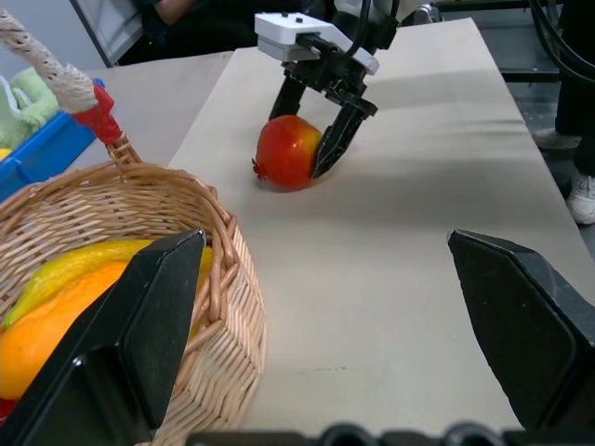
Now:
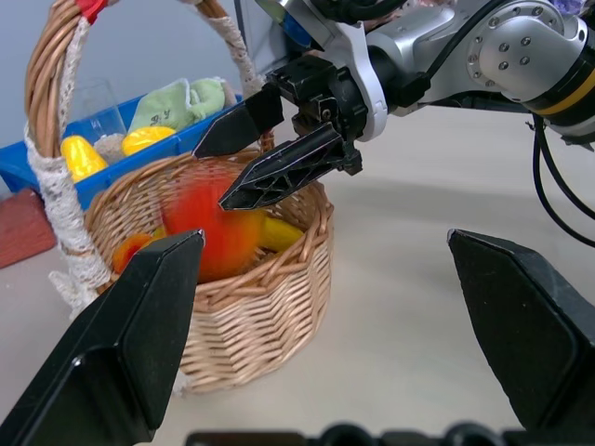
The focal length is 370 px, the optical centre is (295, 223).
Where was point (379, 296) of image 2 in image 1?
[321, 293]
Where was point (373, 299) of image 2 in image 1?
[315, 300]
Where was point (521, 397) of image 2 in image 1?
on the gripper
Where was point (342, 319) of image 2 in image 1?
[287, 337]
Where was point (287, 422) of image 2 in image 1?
out of view
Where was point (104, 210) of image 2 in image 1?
out of view
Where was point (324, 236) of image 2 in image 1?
[233, 268]
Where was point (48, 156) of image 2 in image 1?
out of view
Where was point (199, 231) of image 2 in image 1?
on the gripper
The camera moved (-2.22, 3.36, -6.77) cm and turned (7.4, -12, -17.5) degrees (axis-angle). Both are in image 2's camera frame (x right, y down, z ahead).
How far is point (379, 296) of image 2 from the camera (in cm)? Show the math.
In image 1: (321, 293)
Lens distortion: small
With the camera's turn undone = (321, 293) rotated by (-7.4, 12, 17.5) degrees = (371, 364)
Disparity in y = 364 - 296 = 68 px
Pixels from centre = 364 - 223 = 141 px
Depth = (focal length * move down - pixels from centre * move ahead) / disparity = (370 * 3.36 - 141 * (-6.77)) / 68 = (1243.2 - (-954.57)) / 68 = 2197.77 / 68 = 32.3 cm
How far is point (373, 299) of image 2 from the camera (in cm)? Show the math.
In image 1: (315, 300)
Lens distortion: small
With the camera's turn undone = (315, 300) rotated by (-7.4, 12, 17.5) degrees = (362, 369)
Disparity in y = 369 - 299 = 70 px
Pixels from centre = 369 - 223 = 146 px
Depth = (focal length * move down - pixels from centre * move ahead) / disparity = (370 * 3.36 - 146 * (-6.77)) / 70 = (1243.2 - (-988.42)) / 70 = 2231.62 / 70 = 31.9 cm
